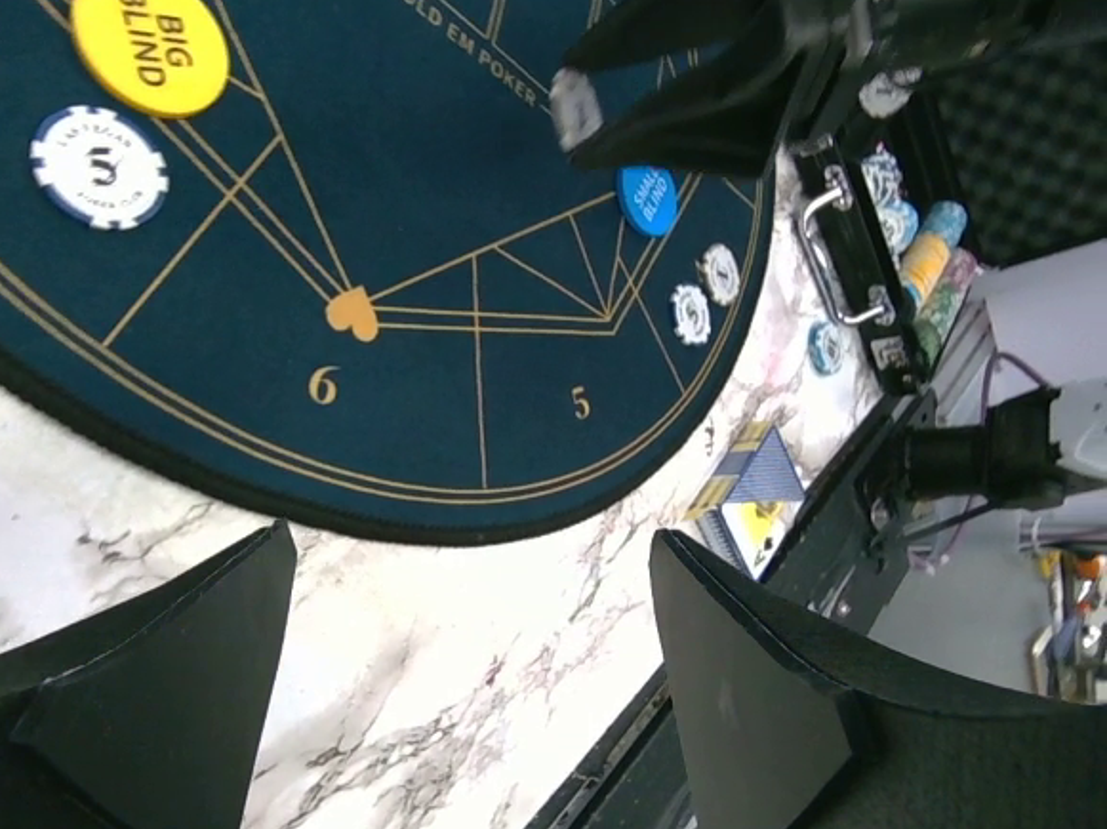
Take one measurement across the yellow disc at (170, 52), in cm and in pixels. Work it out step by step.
Real size ≈ 5.0 cm
Edge pixels: (79, 52), (227, 52)
Apparent size = 227 - 79 = 148 px
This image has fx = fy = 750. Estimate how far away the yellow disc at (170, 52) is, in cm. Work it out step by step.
Depth = focal length × real size / apparent size = 750 × 5.0 / 148 = 25.3 cm
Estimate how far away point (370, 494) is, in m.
0.31
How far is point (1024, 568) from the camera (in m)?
0.90
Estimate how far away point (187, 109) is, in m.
0.26
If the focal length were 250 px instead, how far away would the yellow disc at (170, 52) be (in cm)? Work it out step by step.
Depth = focal length × real size / apparent size = 250 × 5.0 / 148 = 8.4 cm
